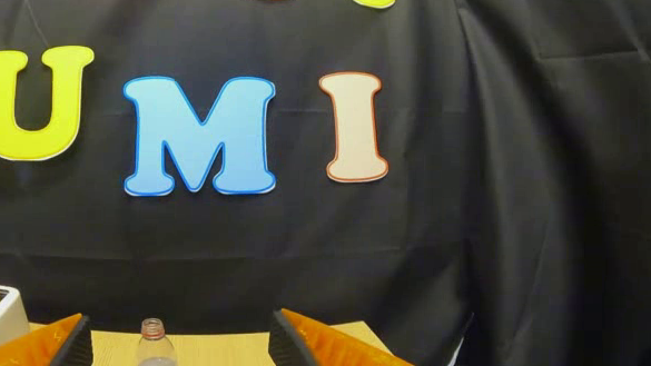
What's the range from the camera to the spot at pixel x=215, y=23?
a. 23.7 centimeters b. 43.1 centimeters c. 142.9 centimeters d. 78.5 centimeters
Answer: d.
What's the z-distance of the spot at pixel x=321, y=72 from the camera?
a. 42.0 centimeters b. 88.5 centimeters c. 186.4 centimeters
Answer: b.
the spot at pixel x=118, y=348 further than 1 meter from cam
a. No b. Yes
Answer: a.
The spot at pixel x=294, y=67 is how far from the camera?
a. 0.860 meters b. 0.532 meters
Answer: a.
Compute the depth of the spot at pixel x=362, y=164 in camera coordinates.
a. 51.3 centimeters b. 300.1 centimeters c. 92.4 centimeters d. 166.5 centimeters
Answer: c.
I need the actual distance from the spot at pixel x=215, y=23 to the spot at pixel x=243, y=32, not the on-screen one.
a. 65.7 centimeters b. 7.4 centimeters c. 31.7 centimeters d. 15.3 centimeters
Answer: b.
